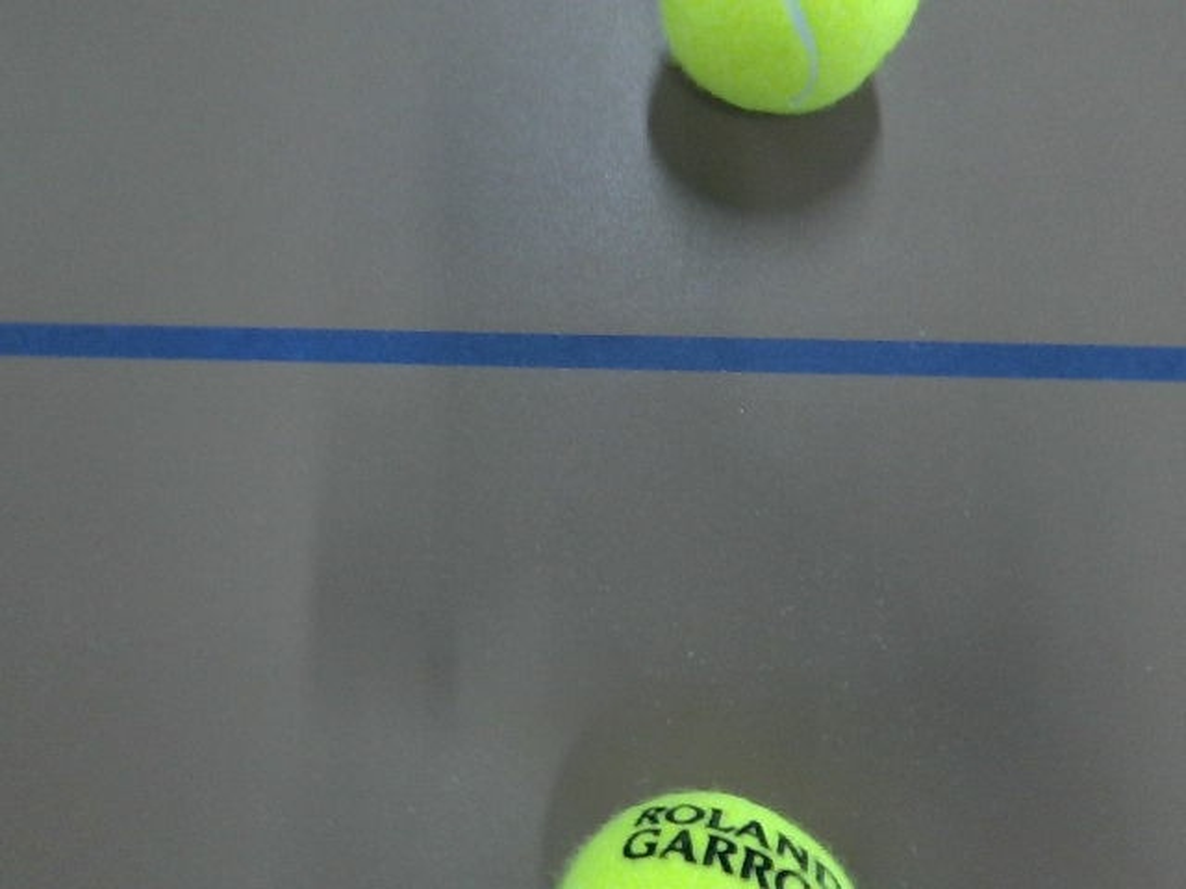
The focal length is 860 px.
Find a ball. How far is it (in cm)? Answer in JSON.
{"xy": [781, 56], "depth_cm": 21.4}
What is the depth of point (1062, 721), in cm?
22.3
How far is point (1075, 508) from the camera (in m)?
0.234
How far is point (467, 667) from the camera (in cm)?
22.9
